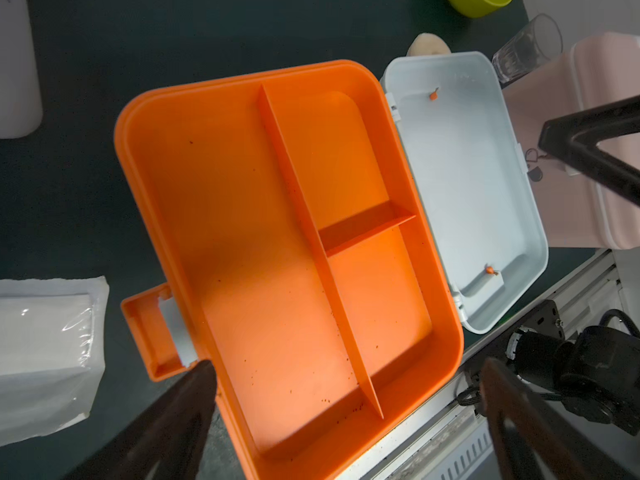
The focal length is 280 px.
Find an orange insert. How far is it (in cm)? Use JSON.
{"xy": [265, 166], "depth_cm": 17.2}
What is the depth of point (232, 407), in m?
0.14
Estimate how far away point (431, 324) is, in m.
0.21
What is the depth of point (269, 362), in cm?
16.5
